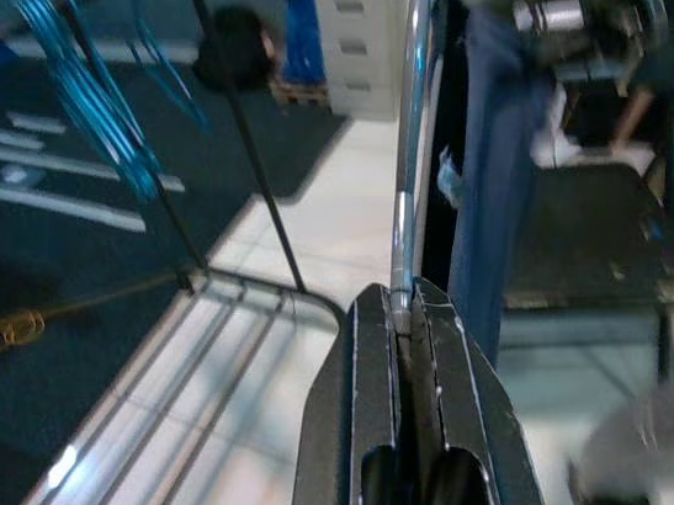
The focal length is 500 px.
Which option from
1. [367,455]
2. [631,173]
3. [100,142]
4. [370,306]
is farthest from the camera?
[631,173]

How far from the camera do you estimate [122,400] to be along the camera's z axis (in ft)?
3.569

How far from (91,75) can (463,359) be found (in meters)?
0.635

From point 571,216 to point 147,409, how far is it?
36.06 inches

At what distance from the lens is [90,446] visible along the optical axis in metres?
1.031

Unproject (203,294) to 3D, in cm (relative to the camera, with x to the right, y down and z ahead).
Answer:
(-32.7, 10.4, 125.7)

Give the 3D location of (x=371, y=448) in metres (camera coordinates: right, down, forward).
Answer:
(0.005, 0.026, 0.066)

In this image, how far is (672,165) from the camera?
83.6 centimetres

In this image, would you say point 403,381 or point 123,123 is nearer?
point 403,381

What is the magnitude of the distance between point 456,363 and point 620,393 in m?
1.034

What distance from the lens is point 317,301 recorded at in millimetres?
1163

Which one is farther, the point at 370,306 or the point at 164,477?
the point at 164,477

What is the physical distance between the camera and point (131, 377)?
1.121 meters

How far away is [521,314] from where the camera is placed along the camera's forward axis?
2.602ft

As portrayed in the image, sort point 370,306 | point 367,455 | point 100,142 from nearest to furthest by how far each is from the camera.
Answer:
point 367,455
point 370,306
point 100,142

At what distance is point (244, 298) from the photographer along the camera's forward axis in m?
1.238

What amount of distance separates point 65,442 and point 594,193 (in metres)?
1.126

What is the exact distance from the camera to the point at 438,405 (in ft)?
0.234

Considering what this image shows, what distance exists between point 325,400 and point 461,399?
0.063ft

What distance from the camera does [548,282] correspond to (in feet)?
2.604

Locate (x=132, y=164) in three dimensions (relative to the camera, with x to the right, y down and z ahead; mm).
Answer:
(-238, -103, 591)

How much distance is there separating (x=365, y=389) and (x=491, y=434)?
0.71 inches

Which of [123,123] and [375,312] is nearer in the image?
[375,312]
